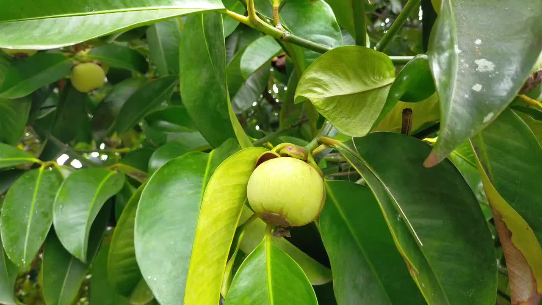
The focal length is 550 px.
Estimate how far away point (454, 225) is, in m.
0.33
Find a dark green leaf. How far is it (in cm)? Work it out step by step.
Pixel: (206, 79)
Endpoints: (195, 15), (217, 146)
Apparent size = √((217 - 195)² + (146 - 15)²) = 133 px
Physical size ≈ 10.3 cm
Distance = focal length × physical size / apparent size = 550 × 10.3 / 133 = 42.6 cm
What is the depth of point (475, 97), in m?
0.26
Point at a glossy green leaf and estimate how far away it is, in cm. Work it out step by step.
Pixel: (168, 209)
Endpoints: (156, 297), (194, 152)
Apparent size = √((194 - 156)² + (297 - 152)²) = 150 px
Physical size ≈ 10.2 cm
Distance = focal length × physical size / apparent size = 550 × 10.2 / 150 = 37.4 cm
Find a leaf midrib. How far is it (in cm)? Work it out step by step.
Pixel: (112, 11)
Endpoints: (1, 21), (222, 8)
Apparent size = √((222 - 1)² + (21 - 8)²) = 221 px
Physical size ≈ 15.1 cm
Distance = focal length × physical size / apparent size = 550 × 15.1 / 221 = 37.6 cm
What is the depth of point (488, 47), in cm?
27.0
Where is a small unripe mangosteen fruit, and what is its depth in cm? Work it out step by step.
Pixel: (286, 192)
Endpoints: (248, 183), (323, 200)
Apparent size = √((323 - 248)² + (200 - 183)²) = 77 px
Physical size ≈ 4.8 cm
Distance = focal length × physical size / apparent size = 550 × 4.8 / 77 = 34.3 cm
